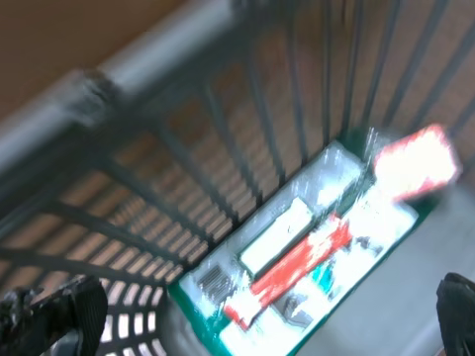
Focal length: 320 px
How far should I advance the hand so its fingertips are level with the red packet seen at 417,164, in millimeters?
236 millimeters
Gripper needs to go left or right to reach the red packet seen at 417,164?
Right
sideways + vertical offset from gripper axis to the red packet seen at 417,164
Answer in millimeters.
149 millimeters right / 61 millimeters down
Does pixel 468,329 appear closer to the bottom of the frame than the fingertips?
Yes
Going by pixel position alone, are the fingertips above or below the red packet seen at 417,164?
Below
